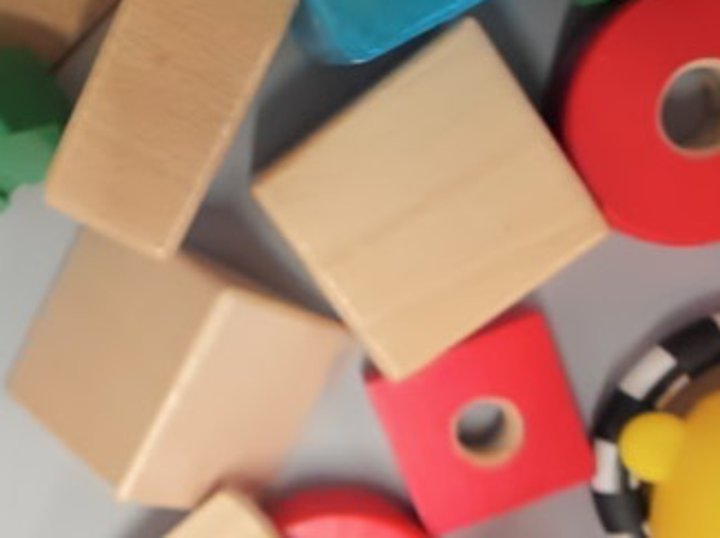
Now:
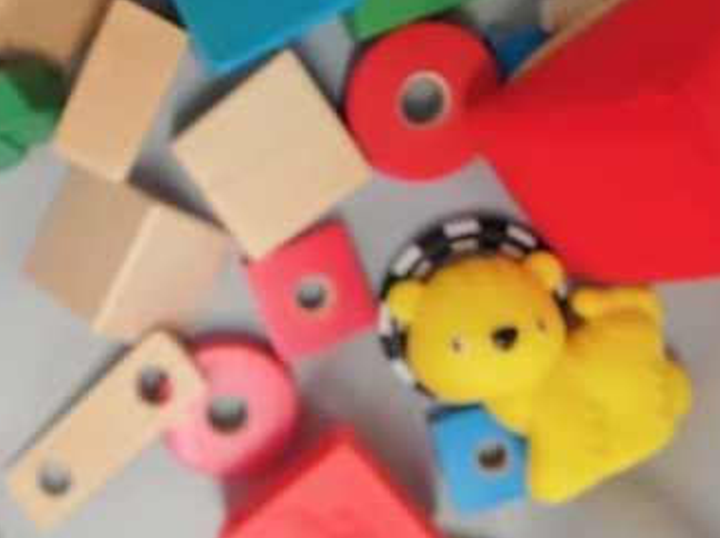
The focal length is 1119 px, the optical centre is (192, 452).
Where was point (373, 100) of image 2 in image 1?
[612, 108]
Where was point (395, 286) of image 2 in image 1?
[631, 419]
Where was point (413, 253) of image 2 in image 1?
[660, 362]
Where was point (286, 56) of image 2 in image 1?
[466, 32]
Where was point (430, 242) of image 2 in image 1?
[689, 343]
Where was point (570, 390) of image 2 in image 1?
out of view
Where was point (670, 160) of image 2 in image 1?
out of view
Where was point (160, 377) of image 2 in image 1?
out of view
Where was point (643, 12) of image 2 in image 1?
out of view
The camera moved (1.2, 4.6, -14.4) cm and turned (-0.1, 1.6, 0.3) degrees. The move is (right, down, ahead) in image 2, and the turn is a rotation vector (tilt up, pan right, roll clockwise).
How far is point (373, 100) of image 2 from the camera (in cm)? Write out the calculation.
In image 1: (612, 108)
Lens distortion: small
With the camera's turn undone = (612, 108) rotated by (0.1, -1.6, -0.3) degrees = (575, 107)
Disparity in x = 575 − 373 = 202 px
Pixels from centre = 575 − 192 = 383 px
Depth = (focal length × move right − pixels from centre × move ahead) ÷ disparity = (1119 × 1.2 − 383 × (-14.4)) ÷ 202 = (1342.8 − (-5515.2)) ÷ 202 = 6858 ÷ 202 = 34.0 cm
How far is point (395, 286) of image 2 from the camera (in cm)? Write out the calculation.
In image 1: (631, 419)
Lens distortion: small
With the camera's turn undone = (631, 419) rotated by (0.1, -1.6, -0.3) degrees = (595, 415)
Disparity in x = 595 − 395 = 200 px
Pixels from centre = 595 − 192 = 403 px
Depth = (focal length × move right − pixels from centre × move ahead) ÷ disparity = (1119 × 1.2 − 403 × (-14.4)) ÷ 200 = (1342.8 − (-5803.2)) ÷ 200 = 7146 ÷ 200 = 35.7 cm
